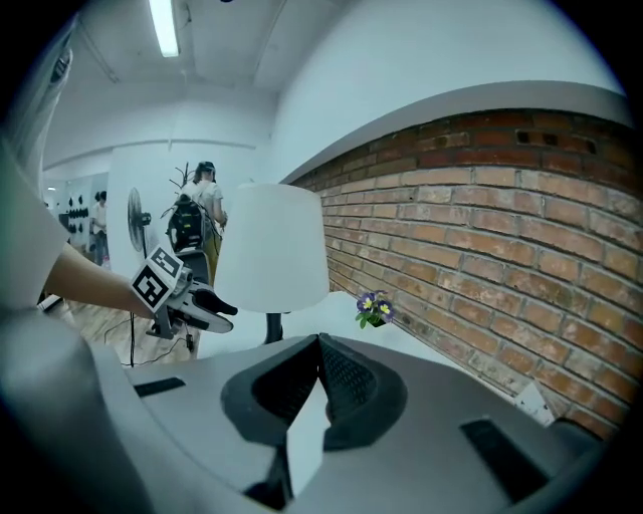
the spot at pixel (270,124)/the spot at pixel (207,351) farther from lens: the spot at pixel (270,124)
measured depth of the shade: 8 inches
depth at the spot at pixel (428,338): 15 inches
